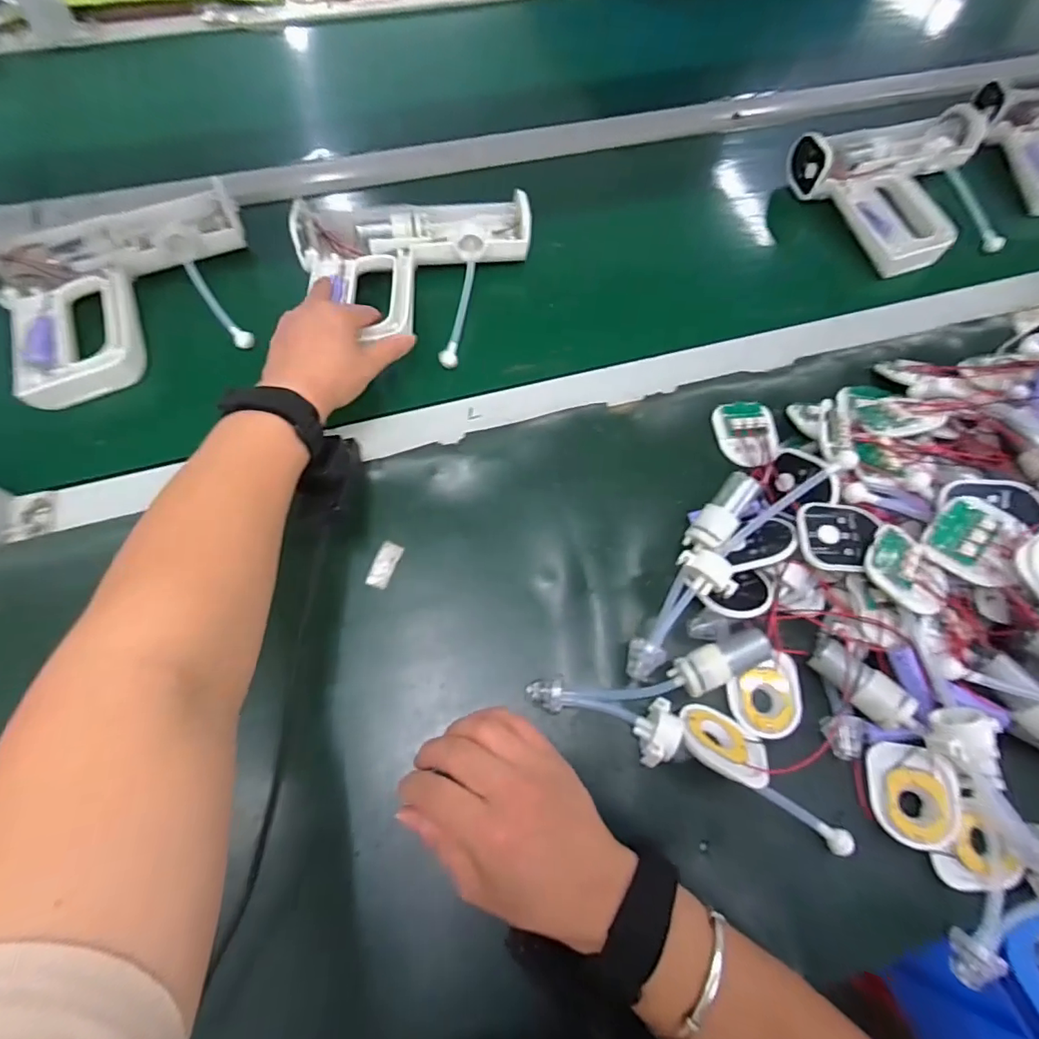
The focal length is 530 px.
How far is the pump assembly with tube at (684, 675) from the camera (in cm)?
34.7
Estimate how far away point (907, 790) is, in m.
0.323
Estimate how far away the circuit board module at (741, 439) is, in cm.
43.6
